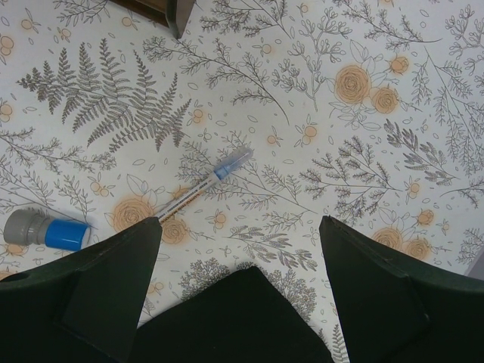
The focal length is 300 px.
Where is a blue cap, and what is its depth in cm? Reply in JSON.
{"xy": [66, 234], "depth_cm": 27.2}
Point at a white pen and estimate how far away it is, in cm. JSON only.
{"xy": [240, 155], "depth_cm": 30.3}
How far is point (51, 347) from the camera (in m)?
0.07
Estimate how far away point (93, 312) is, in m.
0.08
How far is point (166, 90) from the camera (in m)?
0.29
